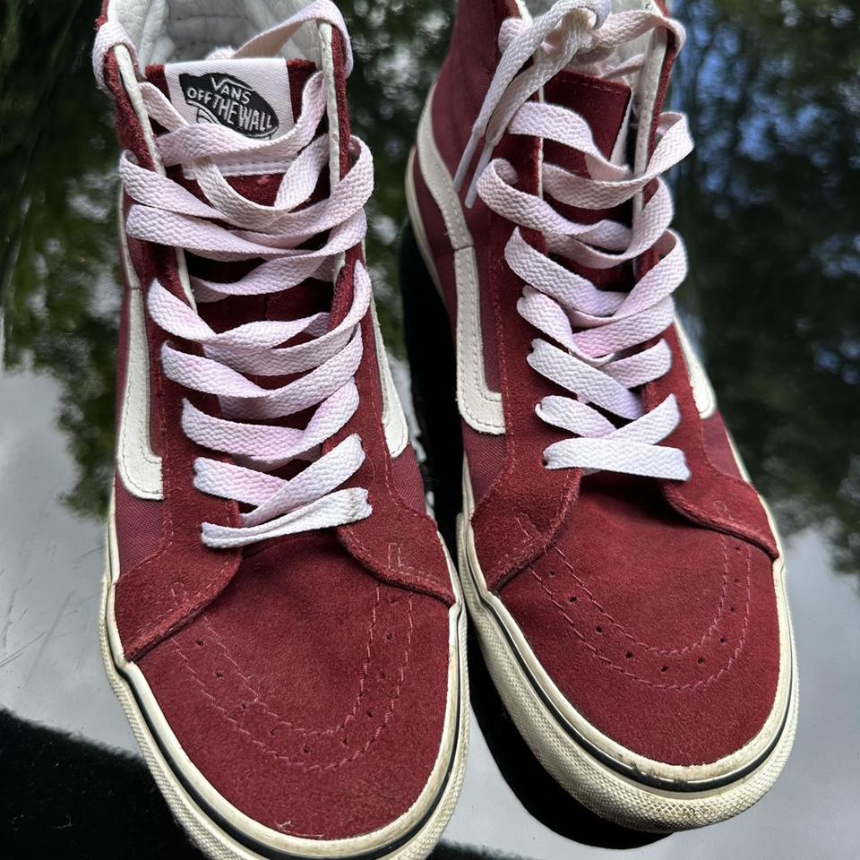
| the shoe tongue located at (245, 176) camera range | 34.6cm |
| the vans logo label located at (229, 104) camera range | 34.8cm |
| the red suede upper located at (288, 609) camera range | 32.4cm |
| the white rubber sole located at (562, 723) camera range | 32.1cm |
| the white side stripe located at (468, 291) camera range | 39.9cm |
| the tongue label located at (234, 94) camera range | 34.6cm |
